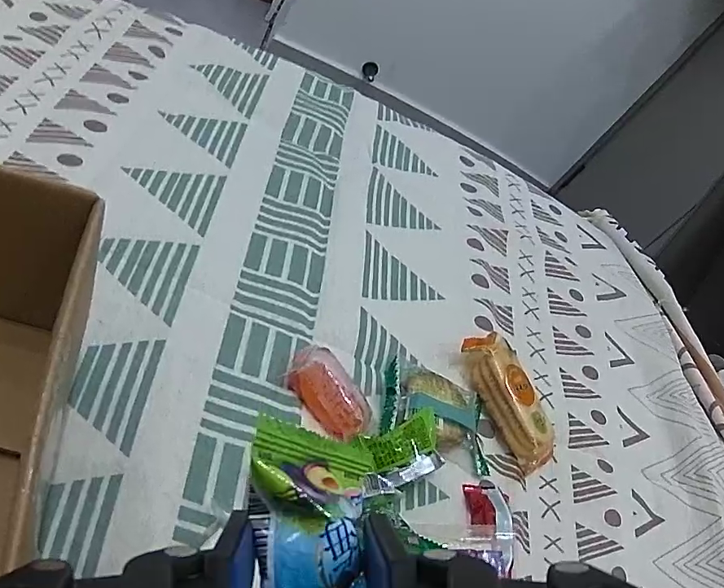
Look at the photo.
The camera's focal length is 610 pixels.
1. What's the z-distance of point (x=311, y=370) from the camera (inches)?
~12.9 inches
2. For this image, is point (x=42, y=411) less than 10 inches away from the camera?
yes
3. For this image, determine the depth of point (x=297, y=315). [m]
~0.367 metres
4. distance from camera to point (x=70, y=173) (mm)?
~346 millimetres
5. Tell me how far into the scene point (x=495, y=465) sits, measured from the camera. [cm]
~37.7 centimetres
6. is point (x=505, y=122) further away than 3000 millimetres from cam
no
